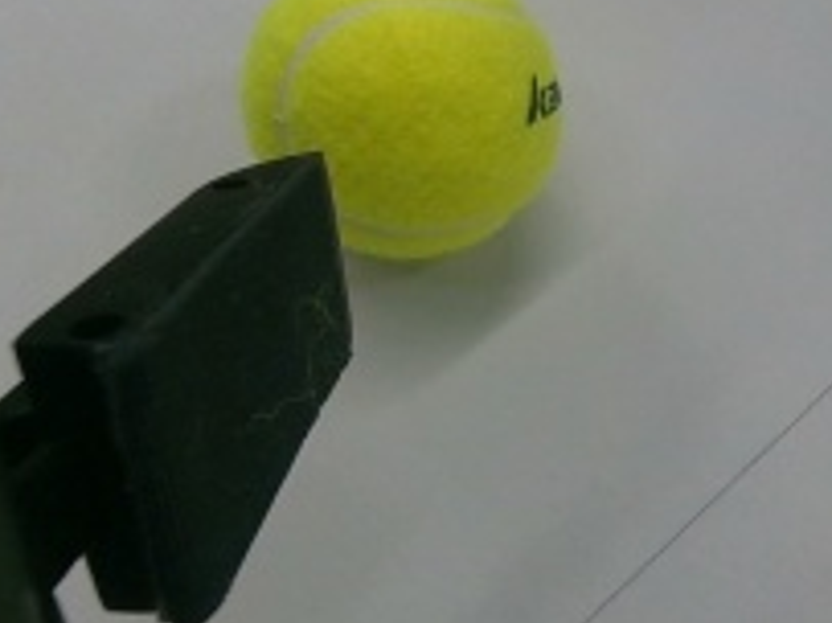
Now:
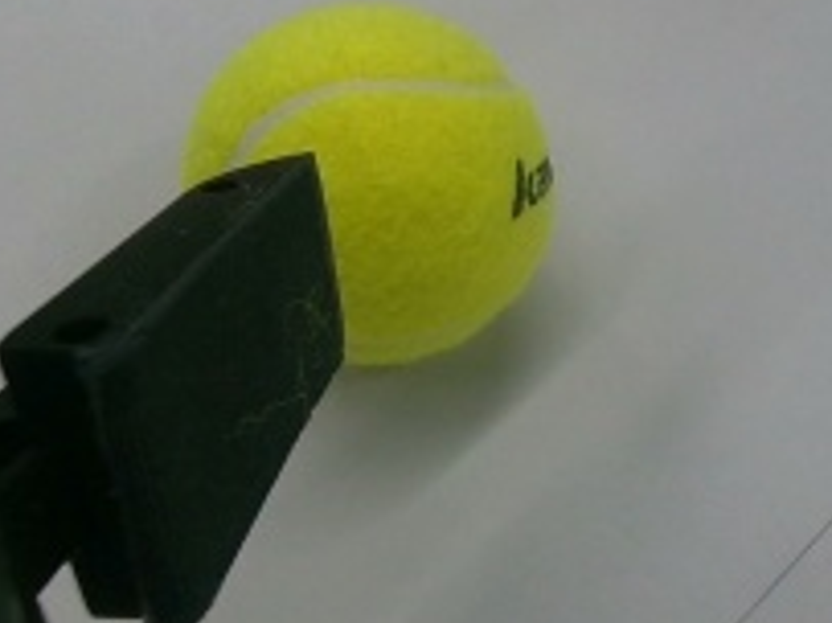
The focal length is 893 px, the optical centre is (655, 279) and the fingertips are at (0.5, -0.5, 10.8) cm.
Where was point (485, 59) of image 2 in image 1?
out of view
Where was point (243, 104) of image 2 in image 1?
[301, 14]
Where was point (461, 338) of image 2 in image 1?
[481, 235]
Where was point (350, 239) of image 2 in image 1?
[390, 131]
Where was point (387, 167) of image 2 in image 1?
[423, 68]
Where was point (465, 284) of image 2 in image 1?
[486, 179]
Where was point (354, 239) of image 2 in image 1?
[394, 130]
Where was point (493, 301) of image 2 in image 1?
[511, 197]
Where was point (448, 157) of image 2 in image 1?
[475, 64]
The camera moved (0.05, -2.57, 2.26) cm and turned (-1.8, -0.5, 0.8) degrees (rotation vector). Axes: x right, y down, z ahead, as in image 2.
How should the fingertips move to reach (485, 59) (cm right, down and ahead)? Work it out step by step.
In image 1: out of view, so can't triangulate
Estimated depth: about 16.0 cm
Right of the camera = (x - centre x) * depth / focal length = (485 - 655) * 16.0 / 893 = -3.0 cm
Down from the camera = (y - centre y) * depth / focal length = (59 - 279) * 16.0 / 893 = -3.9 cm
Offset = (right, down, depth) - fingertips = (-3.0, -3.9, 16.0) - (0.5, -0.5, 10.8) = (-3.5, -3.4, 5.2) cm
If I closed now, would that point be between the fingertips? no
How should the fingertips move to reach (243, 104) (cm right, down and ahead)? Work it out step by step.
In image 1: (301, 14)
Lens distortion: small
Without the rotation = (301, 14) rotated by (1.8, 0.5, -0.8) degrees = (303, -11)
Disparity in y = -11 - 104 = -115 px
Pixels from centre = -11 - 279 = -290 px
Depth = (focal length * move down - pixels from centre * move ahead) / disparity = (893 * (-2.57) - (-290) * 2.26) / (-115) = (-2295.01 - (-655.4)) / (-115) = -1639.61 / (-115) = 14.3 cm
Right of the camera = (x - centre x) * depth / focal length = (243 - 655) * 14.3 / 893 = -6.6 cm
Down from the camera = (y - centre y) * depth / focal length = (104 - 279) * 14.3 / 893 = -2.8 cm
Offset = (right, down, depth) - fingertips = (-6.6, -2.8, 14.3) - (0.5, -0.5, 10.8) = (-7.1, -2.3, 3.5) cm
If I closed now, would that point be between the fingertips? no
